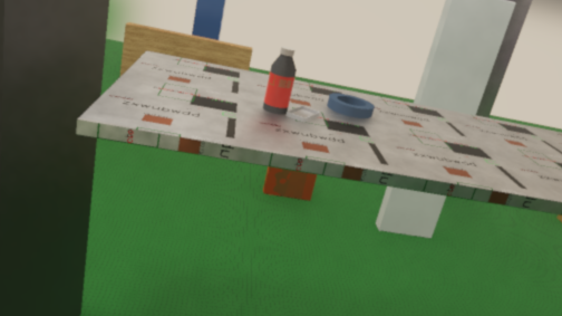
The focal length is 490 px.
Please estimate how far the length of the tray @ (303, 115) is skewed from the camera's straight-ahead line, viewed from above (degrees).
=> 23°
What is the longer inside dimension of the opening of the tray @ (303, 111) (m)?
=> 0.078 m
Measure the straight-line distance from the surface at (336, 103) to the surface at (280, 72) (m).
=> 0.203 m
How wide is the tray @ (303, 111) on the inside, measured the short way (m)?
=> 0.043 m
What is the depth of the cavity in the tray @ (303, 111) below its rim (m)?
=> 0.008 m
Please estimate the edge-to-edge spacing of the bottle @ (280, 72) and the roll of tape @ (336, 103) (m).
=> 0.141 m
